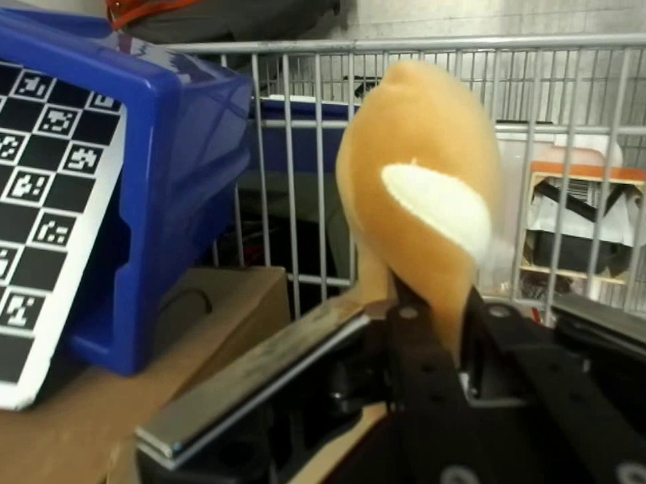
please estimate depth for the point at (x=570, y=312)

12.3 cm.

the depth at the point at (x=276, y=373)?

10.4 cm.

Pick the farther one: the point at (x=391, y=459) or the point at (x=496, y=328).

The point at (x=496, y=328).

please estimate depth for the point at (x=249, y=436)

8.8 cm.

What depth does the camera see the point at (x=202, y=434) at?

8.8 cm.

Could you estimate how far the point at (x=293, y=425) is from the camera?

9.9 cm.

